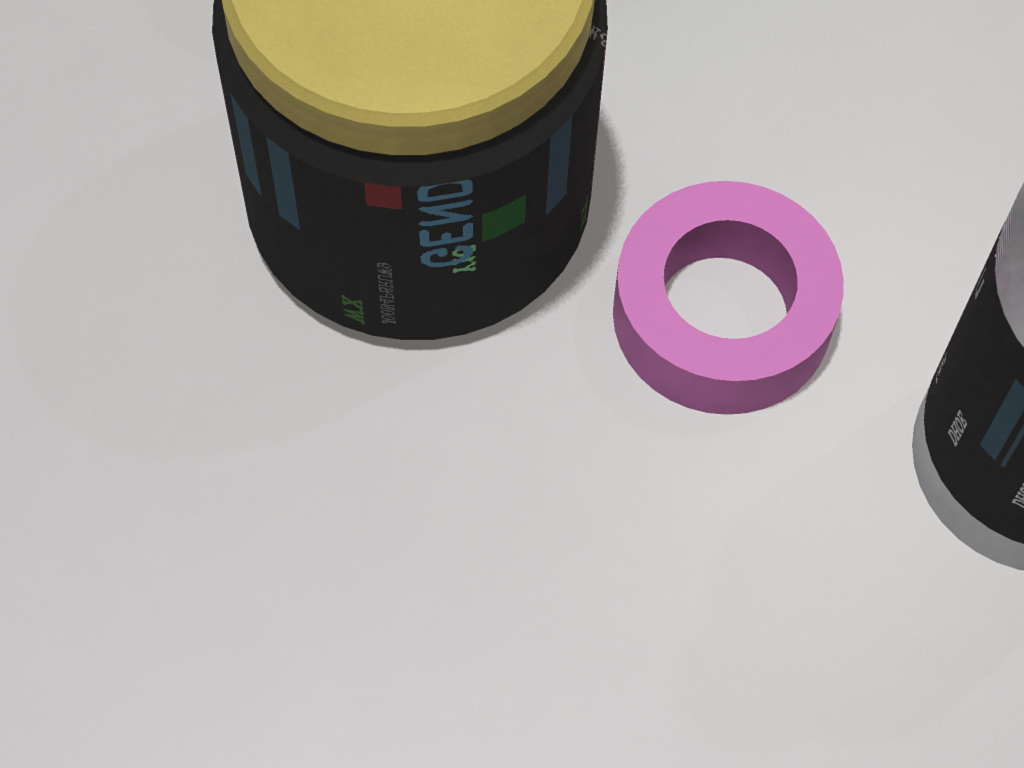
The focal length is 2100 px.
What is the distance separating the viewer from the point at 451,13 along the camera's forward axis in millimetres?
437

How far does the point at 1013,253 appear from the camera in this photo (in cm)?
41.0

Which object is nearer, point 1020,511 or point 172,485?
point 1020,511

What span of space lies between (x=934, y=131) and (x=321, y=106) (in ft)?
0.613

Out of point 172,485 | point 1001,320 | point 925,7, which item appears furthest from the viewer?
point 925,7

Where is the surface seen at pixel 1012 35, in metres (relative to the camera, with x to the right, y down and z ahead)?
(0.132, -0.092, 0.555)

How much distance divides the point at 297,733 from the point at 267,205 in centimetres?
12.0

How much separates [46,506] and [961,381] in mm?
212

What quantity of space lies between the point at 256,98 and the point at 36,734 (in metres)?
0.151

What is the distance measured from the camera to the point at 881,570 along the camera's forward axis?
491mm

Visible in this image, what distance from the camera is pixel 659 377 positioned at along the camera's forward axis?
50.2cm

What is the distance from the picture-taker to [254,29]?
0.434m

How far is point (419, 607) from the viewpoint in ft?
1.592

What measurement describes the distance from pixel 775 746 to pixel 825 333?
97mm

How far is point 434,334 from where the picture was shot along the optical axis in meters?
0.505

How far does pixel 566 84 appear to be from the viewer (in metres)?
0.449

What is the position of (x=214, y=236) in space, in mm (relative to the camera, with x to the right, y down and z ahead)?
(-74, -37, 526)

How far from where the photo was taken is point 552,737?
0.473m

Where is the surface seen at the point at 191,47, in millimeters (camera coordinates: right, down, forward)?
(-84, -88, 550)

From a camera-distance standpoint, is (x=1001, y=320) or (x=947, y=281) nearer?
(x=1001, y=320)

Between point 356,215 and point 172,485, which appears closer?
point 356,215

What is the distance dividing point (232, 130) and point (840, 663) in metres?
0.184

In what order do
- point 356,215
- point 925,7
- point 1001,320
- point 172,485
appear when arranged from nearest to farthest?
point 1001,320
point 356,215
point 172,485
point 925,7
